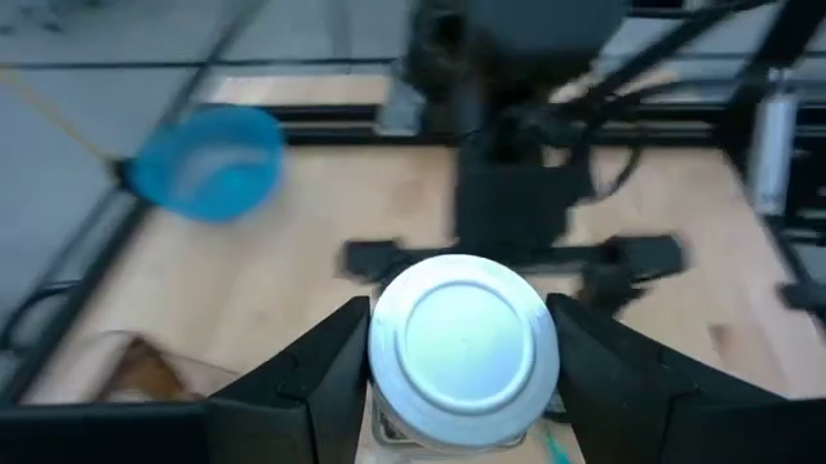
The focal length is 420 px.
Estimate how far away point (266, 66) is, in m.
2.361
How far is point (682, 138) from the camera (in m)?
0.514
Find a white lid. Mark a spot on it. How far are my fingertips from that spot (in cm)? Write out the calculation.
Where the fingertips would meet: pixel (455, 309), depth: about 11.0 cm
White lid: pixel (462, 348), depth: about 8.7 cm
Ahead = object depth - fingertip depth = 8.7 - 11.0 = -2.3 cm
Right of the fingertips: about 0.0 cm
Down from the fingertips: about 0.4 cm
Distance = sqrt(ahead^2 + right^2 + down^2) = sqrt((-2.3)^2 + 0.0^2 + 0.4^2) = 2.3 cm
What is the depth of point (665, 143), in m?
0.522
